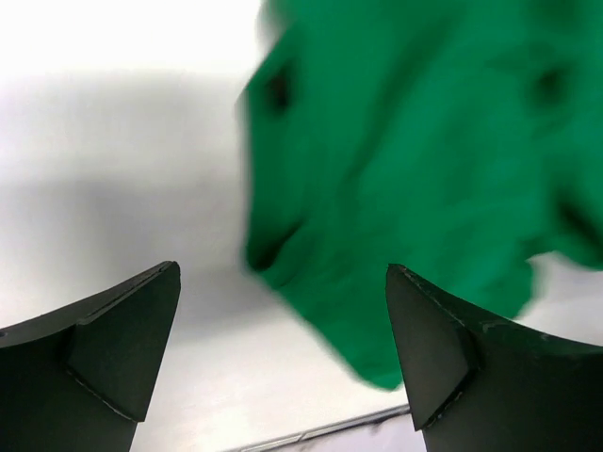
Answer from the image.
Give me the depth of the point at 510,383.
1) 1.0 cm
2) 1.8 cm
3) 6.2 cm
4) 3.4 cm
3

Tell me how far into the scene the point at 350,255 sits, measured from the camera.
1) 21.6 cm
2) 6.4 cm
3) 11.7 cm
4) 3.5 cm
1

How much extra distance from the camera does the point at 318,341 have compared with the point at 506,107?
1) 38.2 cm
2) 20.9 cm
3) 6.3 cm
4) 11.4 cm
3

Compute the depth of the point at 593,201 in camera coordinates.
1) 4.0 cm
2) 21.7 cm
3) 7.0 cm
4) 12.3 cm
2

